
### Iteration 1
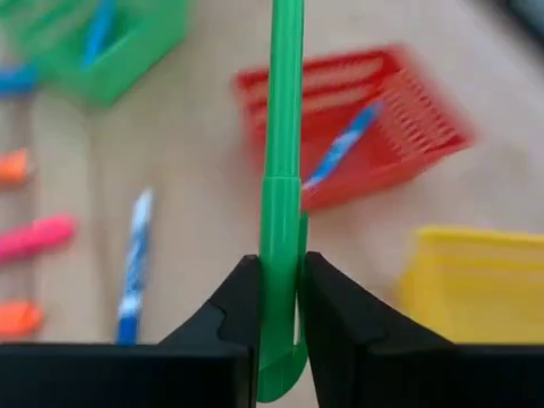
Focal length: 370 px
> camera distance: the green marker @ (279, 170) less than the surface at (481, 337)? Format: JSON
{"answer": true}
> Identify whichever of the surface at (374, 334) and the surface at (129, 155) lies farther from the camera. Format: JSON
{"answer": "surface at (129, 155)"}

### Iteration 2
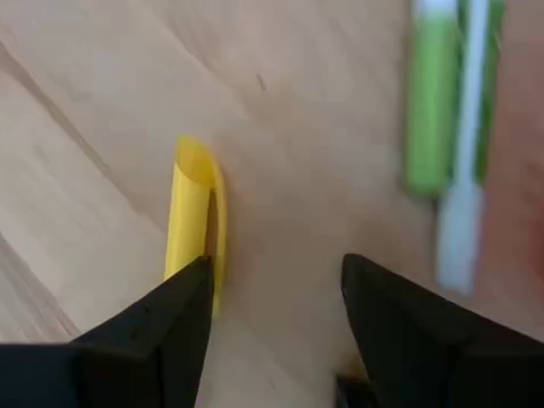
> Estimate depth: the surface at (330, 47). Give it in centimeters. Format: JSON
{"answer_cm": 11.5}

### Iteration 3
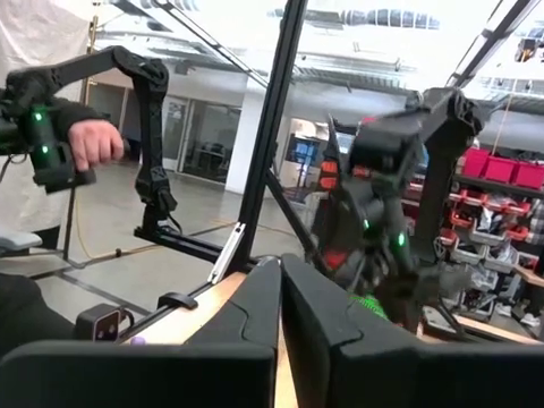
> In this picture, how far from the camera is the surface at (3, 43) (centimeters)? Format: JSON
{"answer_cm": 169.9}
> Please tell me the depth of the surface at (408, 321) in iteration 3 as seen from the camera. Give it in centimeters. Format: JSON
{"answer_cm": 49.2}

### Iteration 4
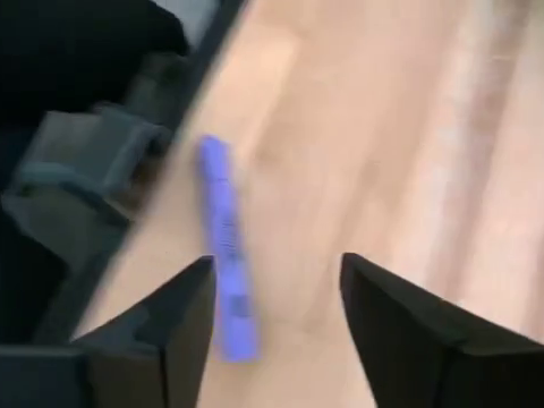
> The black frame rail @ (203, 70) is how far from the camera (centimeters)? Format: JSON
{"answer_cm": 22.1}
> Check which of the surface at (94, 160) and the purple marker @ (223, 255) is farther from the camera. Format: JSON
{"answer": "purple marker @ (223, 255)"}
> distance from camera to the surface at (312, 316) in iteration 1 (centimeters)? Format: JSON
{"answer_cm": 8.6}
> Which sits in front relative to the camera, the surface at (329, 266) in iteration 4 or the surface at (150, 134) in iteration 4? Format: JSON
{"answer": "surface at (150, 134) in iteration 4"}
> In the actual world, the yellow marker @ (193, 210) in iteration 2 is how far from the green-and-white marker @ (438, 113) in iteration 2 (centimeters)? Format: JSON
{"answer_cm": 7.4}
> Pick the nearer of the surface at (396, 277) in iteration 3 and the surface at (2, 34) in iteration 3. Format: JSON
{"answer": "surface at (396, 277) in iteration 3"}
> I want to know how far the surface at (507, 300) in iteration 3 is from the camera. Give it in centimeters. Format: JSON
{"answer_cm": 229.3}
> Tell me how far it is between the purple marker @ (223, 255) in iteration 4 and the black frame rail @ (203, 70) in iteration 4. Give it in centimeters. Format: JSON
{"answer_cm": 11.6}
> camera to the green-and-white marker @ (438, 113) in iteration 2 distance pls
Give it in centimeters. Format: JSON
{"answer_cm": 10.3}
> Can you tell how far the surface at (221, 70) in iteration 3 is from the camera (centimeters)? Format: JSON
{"answer_cm": 448.0}
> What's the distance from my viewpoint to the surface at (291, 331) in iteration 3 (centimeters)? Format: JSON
{"answer_cm": 8.8}
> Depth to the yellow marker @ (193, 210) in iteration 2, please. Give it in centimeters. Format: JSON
{"answer_cm": 11.2}
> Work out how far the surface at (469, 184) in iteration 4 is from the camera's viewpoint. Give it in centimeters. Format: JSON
{"answer_cm": 22.3}
